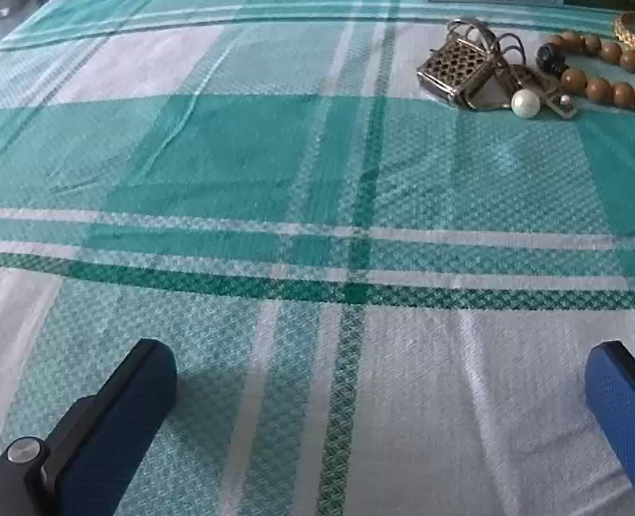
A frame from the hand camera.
### How far is pixel <329, 465> from where the picture was taken?
Roughly 10.2 centimeters.

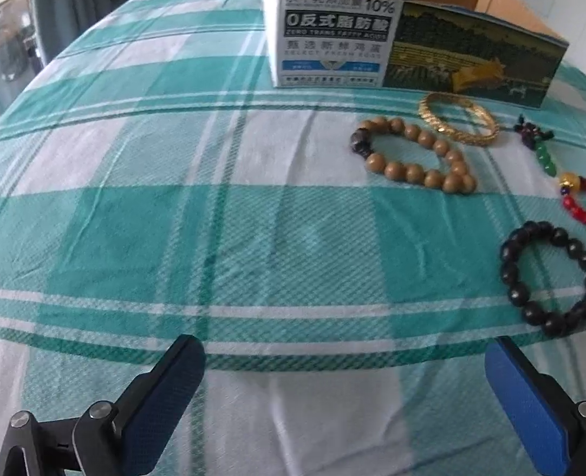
### How far is pixel <510, 332> from where the picture was taken?
Roughly 12.9 centimeters.

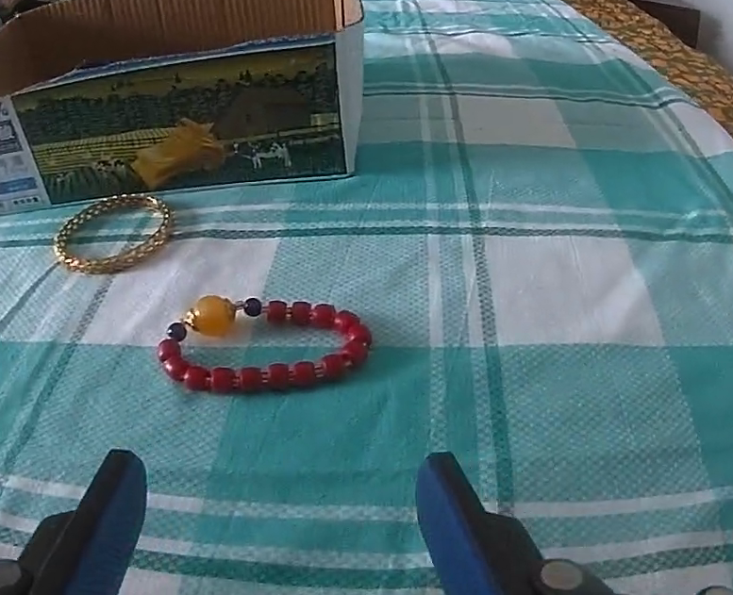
### How far is pixel <656, 482> from where the picture was taken?
Roughly 17.8 centimeters.

